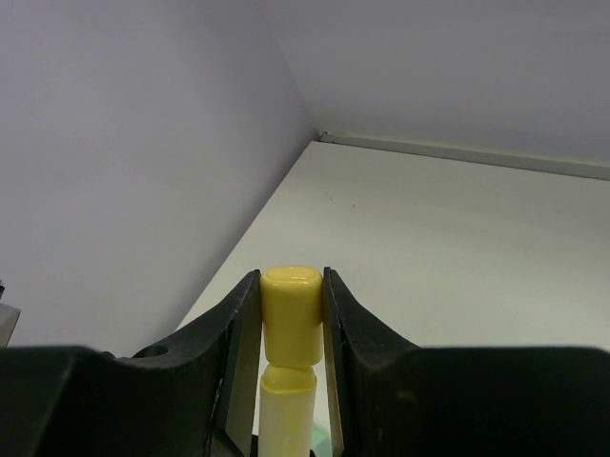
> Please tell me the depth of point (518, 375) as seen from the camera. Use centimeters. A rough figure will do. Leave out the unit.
3
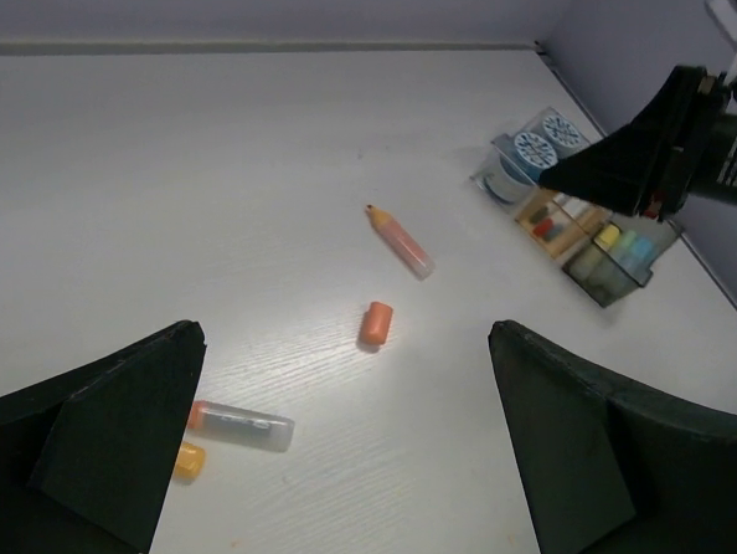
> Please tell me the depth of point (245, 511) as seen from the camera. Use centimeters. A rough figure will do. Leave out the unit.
37
